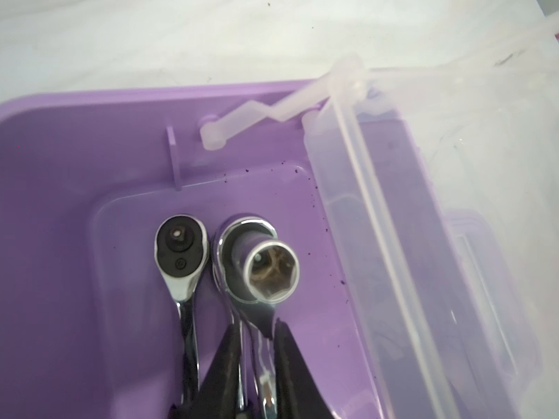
What's the 3D distance the ratchet at pixel x=261, y=318 to pixel x=14, y=44, in millimetres? Answer: about 198 mm
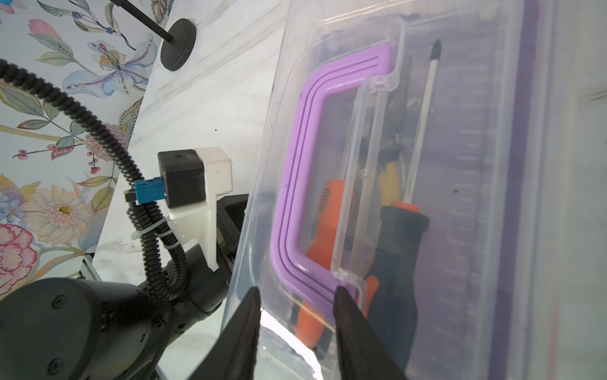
What's the 3D distance pixel x=164, y=16 to the purple handle at pixel x=296, y=165, in millimetres? Answer: about 737 mm
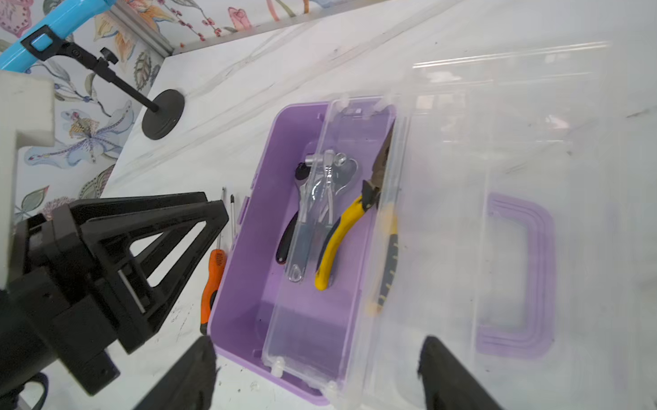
What's the 3D distance pixel x=223, y=335 to pixel x=255, y=164, in millimetres? Answer: about 238 mm
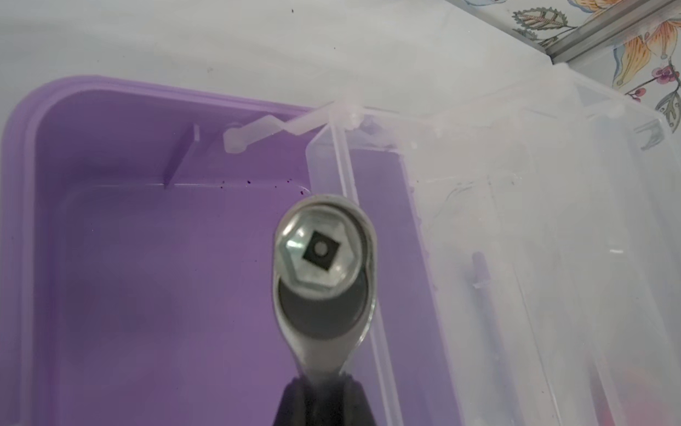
What's the 3D distance pixel x=129, y=356 to pixel x=225, y=135, in millimetres? Answer: about 99 mm
